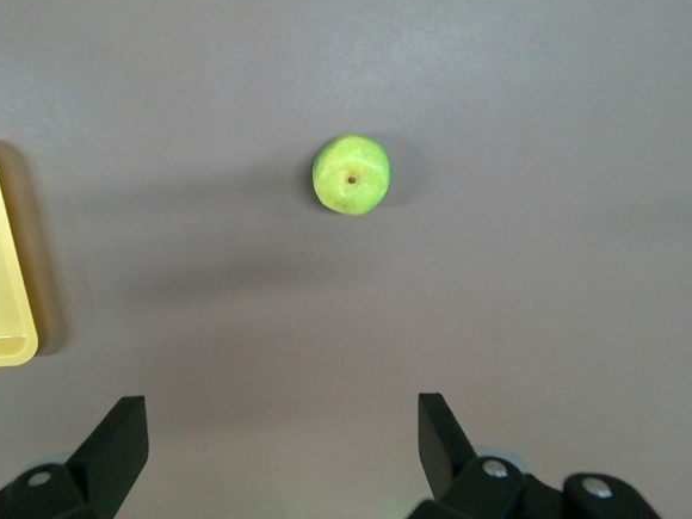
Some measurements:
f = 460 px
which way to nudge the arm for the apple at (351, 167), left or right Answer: right
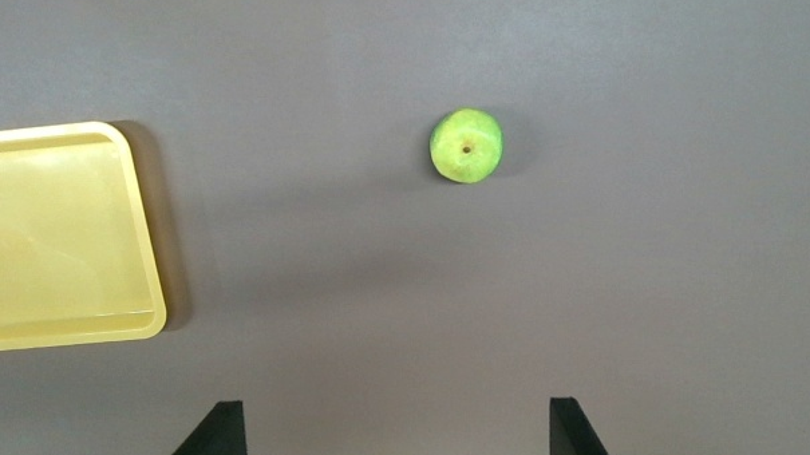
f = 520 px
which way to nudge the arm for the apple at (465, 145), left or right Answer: right
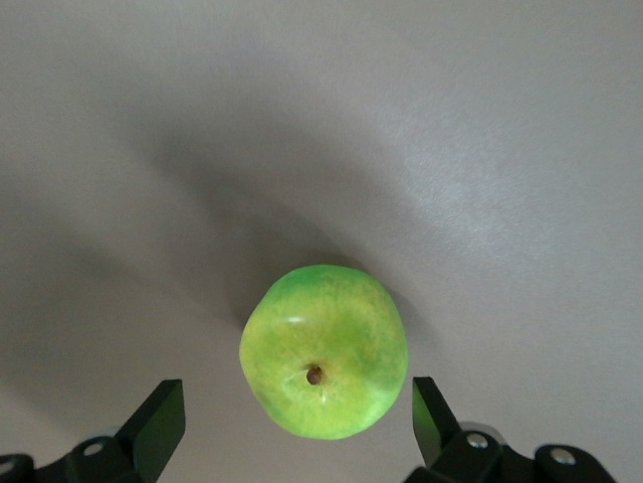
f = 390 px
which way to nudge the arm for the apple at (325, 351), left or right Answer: right
